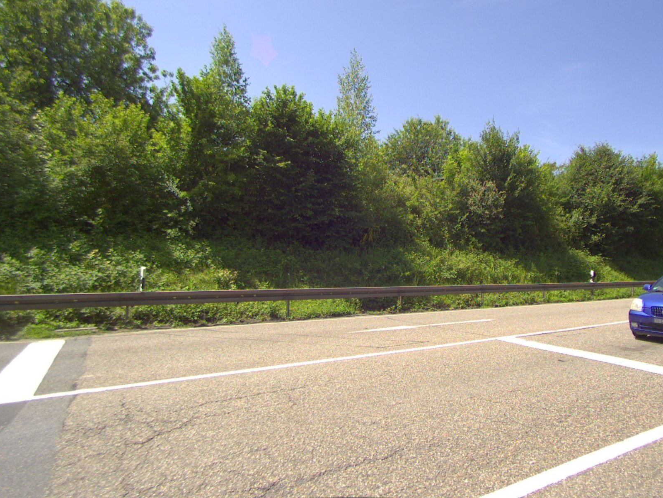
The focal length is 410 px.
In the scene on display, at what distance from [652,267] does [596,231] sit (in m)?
6.55

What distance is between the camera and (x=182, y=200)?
564 inches

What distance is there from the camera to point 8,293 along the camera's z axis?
28.5 feet

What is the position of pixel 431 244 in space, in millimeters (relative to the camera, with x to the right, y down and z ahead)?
(4902, -210, 19764)

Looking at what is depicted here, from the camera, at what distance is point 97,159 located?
1276cm

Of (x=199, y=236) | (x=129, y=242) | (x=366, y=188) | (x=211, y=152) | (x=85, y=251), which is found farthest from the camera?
(x=366, y=188)

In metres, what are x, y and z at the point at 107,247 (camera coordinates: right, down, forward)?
(-6.35, -0.04, 12.04)

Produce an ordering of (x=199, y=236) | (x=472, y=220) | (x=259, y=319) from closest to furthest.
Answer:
1. (x=259, y=319)
2. (x=199, y=236)
3. (x=472, y=220)

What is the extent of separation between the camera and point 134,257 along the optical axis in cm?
1220

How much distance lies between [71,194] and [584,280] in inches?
834

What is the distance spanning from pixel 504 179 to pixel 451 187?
106 inches

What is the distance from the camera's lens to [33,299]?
8.92 metres

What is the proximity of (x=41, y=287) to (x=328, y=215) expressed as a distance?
29.8ft

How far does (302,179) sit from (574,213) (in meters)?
19.1

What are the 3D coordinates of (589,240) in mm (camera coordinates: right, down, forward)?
(16496, -545, 25155)

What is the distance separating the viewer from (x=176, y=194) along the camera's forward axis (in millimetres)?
14194

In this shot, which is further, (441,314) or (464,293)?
(464,293)

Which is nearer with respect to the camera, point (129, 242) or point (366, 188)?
point (129, 242)

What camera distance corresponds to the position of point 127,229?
1349 cm

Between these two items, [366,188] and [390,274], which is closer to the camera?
[390,274]

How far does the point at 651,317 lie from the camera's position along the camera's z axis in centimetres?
768

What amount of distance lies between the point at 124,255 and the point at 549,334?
11.2 meters

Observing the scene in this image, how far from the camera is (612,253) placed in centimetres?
2672
